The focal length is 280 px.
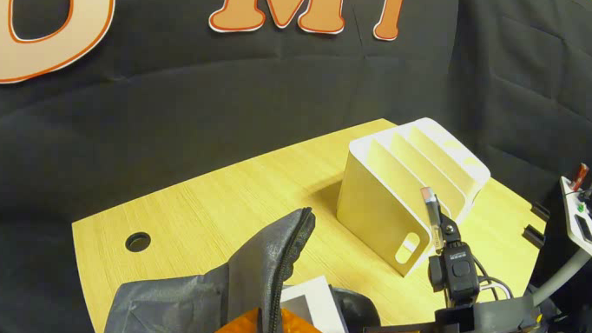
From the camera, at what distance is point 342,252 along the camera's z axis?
1.788 ft

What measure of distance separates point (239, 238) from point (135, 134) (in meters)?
0.334

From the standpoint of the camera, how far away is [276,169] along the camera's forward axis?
2.527ft

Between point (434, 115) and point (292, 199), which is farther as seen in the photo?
point (434, 115)

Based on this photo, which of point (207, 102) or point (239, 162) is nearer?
point (207, 102)

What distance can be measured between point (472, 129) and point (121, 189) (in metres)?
1.493

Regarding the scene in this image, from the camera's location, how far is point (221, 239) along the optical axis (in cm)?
53.5

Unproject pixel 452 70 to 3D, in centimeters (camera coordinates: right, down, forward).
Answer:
(82.7, -59.0, 121.6)

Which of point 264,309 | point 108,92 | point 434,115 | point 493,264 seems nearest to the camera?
point 264,309

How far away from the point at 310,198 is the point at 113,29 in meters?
0.600

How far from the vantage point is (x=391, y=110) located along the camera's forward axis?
1132mm

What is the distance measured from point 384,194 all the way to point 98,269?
0.583m

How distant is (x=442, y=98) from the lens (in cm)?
134.8

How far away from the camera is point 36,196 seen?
39.9 centimetres

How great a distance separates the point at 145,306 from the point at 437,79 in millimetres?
1559

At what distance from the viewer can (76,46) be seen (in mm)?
317

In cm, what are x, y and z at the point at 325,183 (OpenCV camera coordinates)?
(8.1, 5.1, 73.9)

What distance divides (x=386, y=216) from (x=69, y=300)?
0.785m

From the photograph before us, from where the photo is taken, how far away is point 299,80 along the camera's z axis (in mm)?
721

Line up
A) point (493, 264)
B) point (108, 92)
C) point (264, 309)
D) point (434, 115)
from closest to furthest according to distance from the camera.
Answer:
point (264, 309), point (108, 92), point (493, 264), point (434, 115)

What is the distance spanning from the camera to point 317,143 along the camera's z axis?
3.044 feet

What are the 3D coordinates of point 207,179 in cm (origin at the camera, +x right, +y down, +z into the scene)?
(-23.0, 3.6, 70.0)
